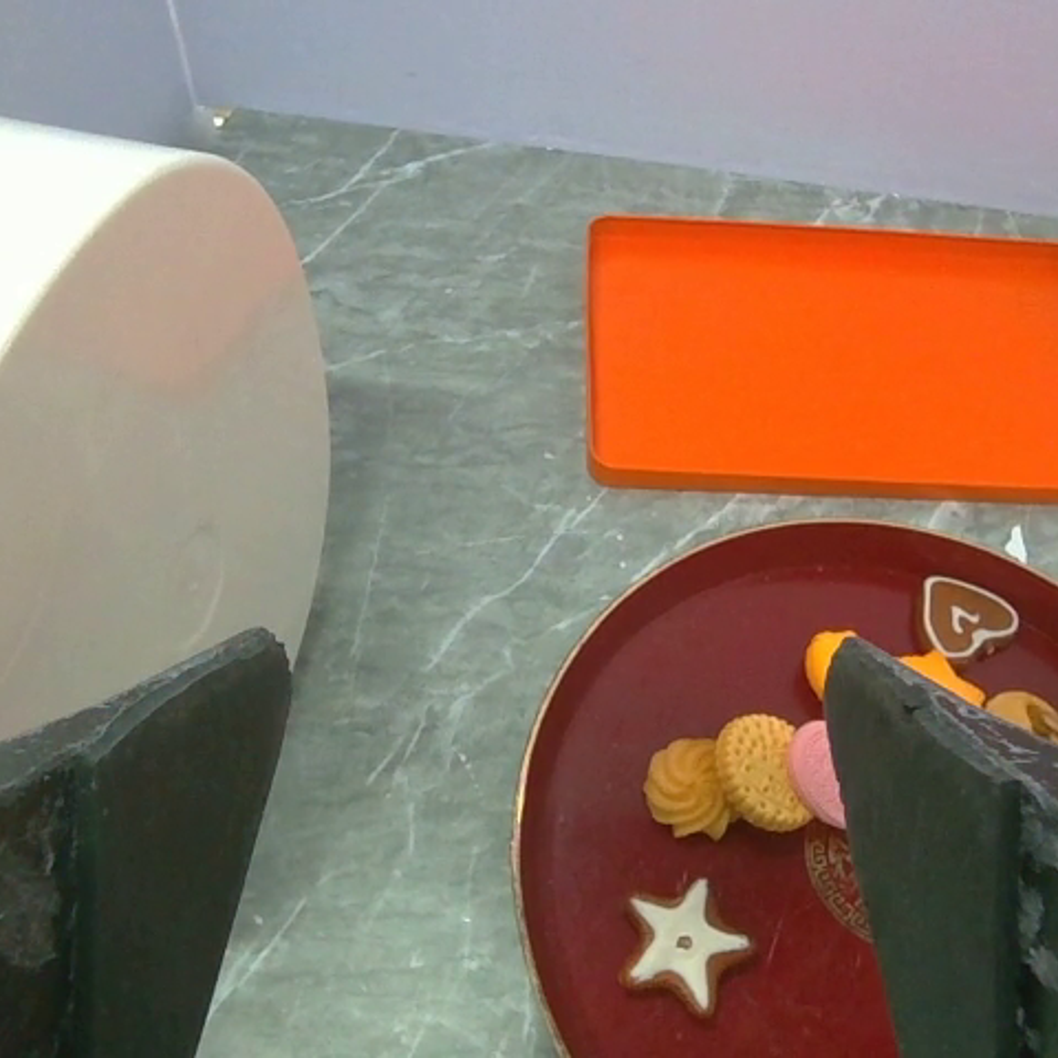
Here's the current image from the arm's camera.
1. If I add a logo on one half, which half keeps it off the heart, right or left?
Left
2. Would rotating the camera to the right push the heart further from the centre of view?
No
